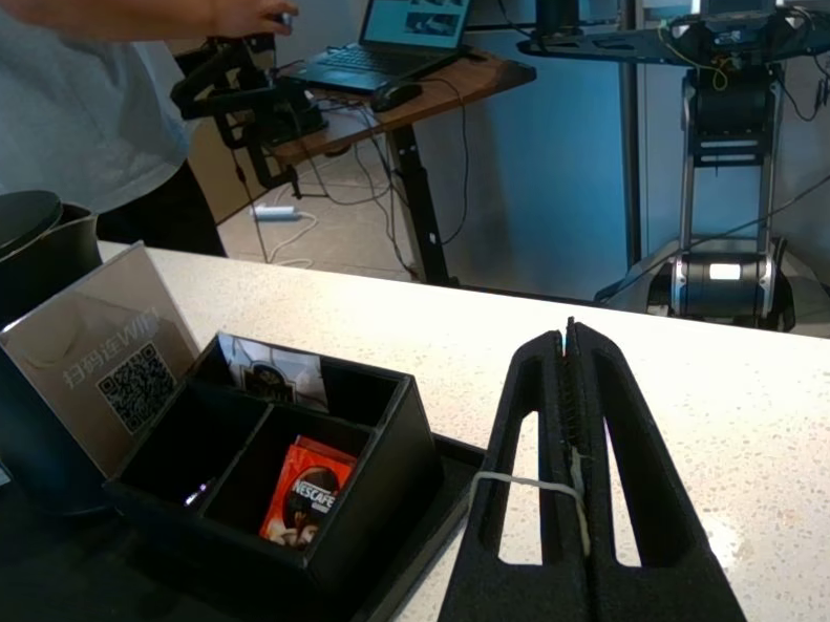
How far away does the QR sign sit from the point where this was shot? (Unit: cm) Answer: 44.3 centimetres
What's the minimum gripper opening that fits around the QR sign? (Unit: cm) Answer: 4.3 centimetres
